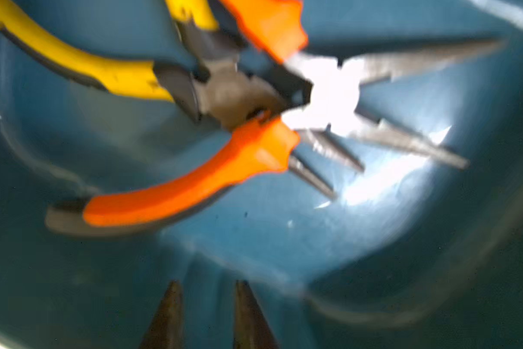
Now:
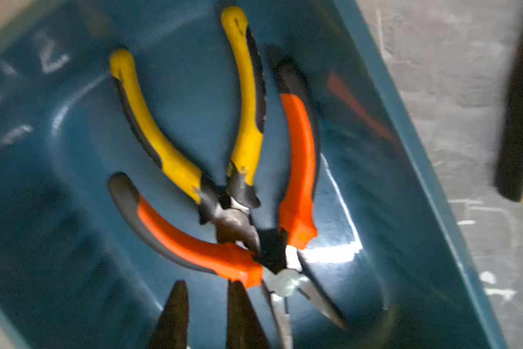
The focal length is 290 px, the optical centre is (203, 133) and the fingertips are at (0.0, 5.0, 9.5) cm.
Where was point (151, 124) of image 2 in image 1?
[67, 49]
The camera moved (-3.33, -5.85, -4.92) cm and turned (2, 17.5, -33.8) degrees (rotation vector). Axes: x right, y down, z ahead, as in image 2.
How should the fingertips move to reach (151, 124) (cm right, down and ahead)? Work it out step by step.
In image 1: (67, 49)
Lens distortion: small
Corrected for the turn = (67, 49) rotated by (-2, -17.5, 33.8) degrees = (33, -54)
Shift in y = -54 - 124 = -178 px
Pixels from centre = -54 - 133 = -187 px
Depth = (focal length · move down - pixels from centre · move ahead) / shift = (290 · (-5.85) - (-187) · (-4.92)) / (-178) = (-1696.5 - 920.04) / (-178) = -2616.54 / (-178) = 14.7 cm
Right of the camera = (x - centre x) · depth / focal length = (151 - 203) · 14.7 / 290 = -2.6 cm
Down from the camera = (y - centre y) · depth / focal length = (124 - 133) · 14.7 / 290 = -0.5 cm
From the fingertips = (right, down, depth) - fingertips = (-2.6, -0.5, 14.7) - (0.0, 5.0, 9.5) = (-2.6, -5.5, 5.2) cm
Would the fingertips close on that exact spot? no
